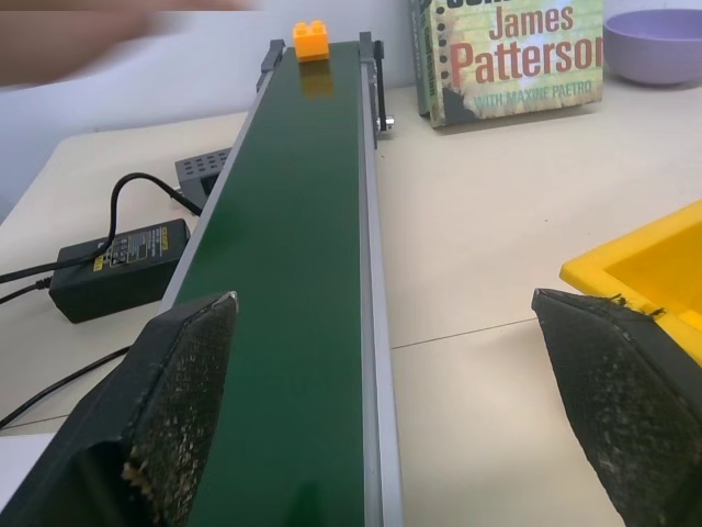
For the yellow-orange block at pixel x=310, y=38 to have a smaller x coordinate than the black power adapter, which way must the x-axis increase across the image: left or right?
(1) right (2) left
(2)
In photo terms, if a rope tied to the black power adapter is pulled rightwards, does the black power adapter move away from the centre or toward the centre?
(1) toward the centre (2) away from the centre
(1)
Reading the picture upward from its lower edge, which comes last, the black power adapter or the yellow-orange block at pixel x=310, y=38?
(1) the black power adapter (2) the yellow-orange block
(2)
Using a depth slice that isolates whichever of the black power adapter and the yellow-orange block at pixel x=310, y=38 is nearer, would the slice contain the yellow-orange block at pixel x=310, y=38?
(1) no (2) yes
(1)
